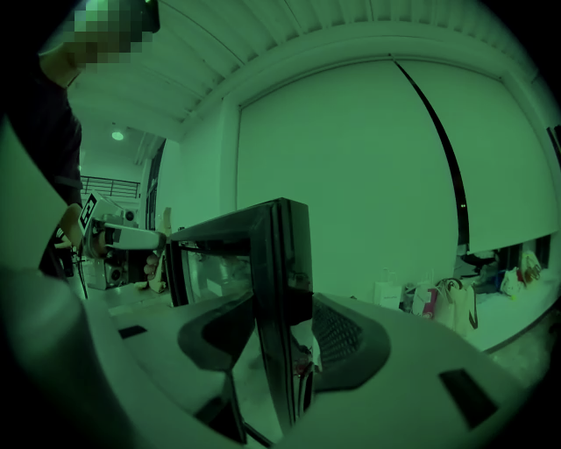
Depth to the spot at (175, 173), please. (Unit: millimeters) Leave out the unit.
1505

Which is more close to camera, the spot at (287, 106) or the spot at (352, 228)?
spot at (352, 228)

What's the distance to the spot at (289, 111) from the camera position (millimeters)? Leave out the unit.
951

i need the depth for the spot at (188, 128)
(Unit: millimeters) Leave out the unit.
1405

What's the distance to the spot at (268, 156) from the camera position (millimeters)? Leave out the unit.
1026

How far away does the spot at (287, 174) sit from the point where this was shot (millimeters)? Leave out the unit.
957

